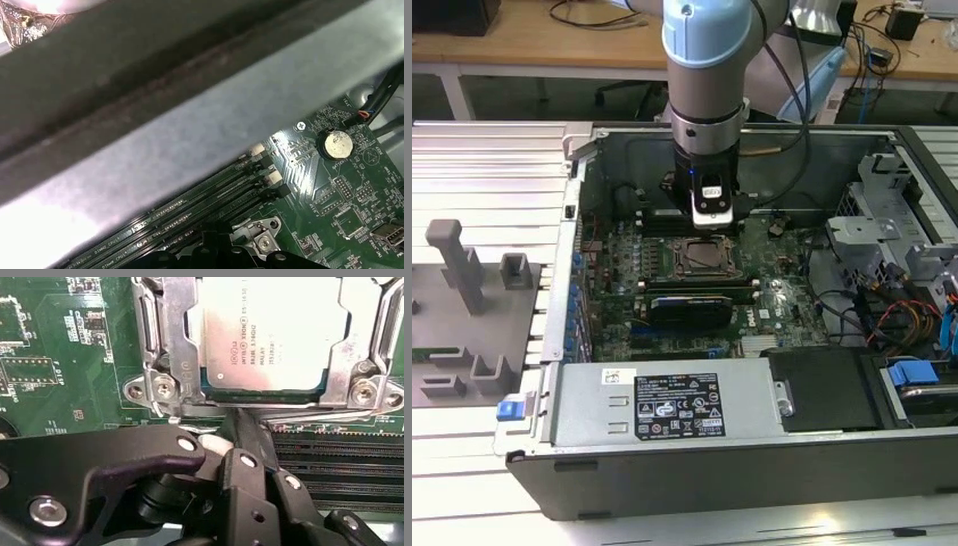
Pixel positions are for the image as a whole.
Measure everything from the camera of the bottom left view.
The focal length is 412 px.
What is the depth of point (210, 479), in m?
0.111
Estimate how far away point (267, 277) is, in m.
0.120
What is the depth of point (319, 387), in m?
0.144
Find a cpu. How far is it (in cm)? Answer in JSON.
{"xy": [271, 323], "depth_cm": 12.8}
